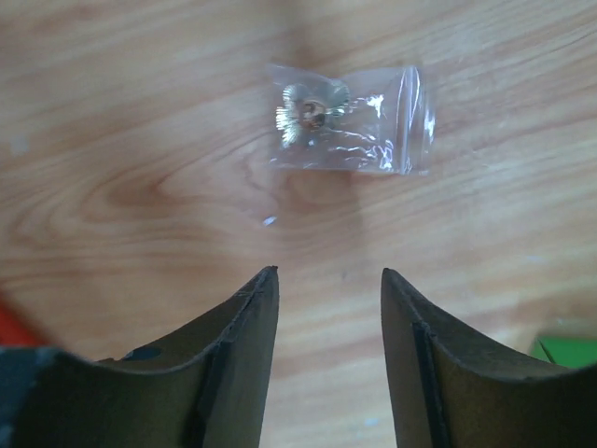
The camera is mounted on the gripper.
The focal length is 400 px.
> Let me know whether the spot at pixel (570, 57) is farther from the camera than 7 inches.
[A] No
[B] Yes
[A]
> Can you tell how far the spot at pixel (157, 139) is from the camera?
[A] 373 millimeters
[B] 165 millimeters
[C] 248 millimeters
[B]
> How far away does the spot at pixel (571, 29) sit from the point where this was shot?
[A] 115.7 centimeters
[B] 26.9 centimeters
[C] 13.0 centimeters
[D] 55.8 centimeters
[C]
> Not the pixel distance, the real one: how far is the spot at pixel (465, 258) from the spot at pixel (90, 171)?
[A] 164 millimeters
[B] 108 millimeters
[A]
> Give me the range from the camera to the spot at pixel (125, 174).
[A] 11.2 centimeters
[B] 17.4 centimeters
[B]
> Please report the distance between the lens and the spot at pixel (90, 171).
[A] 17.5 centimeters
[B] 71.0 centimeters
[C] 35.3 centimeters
[A]
